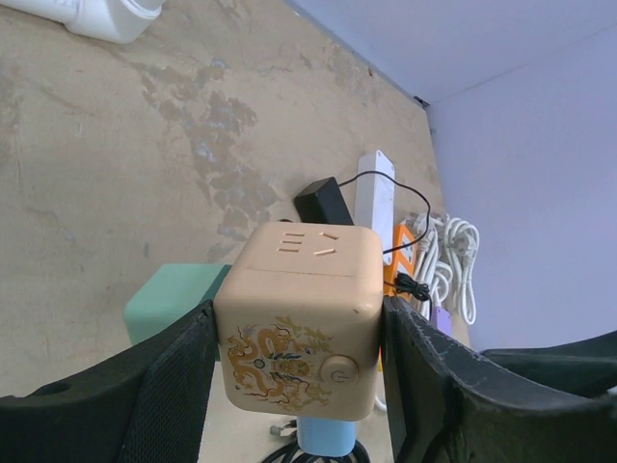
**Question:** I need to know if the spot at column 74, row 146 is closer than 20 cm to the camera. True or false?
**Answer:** false

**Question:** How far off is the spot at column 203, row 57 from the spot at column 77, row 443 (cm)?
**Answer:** 39.0 cm

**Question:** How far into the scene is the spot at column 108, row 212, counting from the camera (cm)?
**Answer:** 28.9 cm

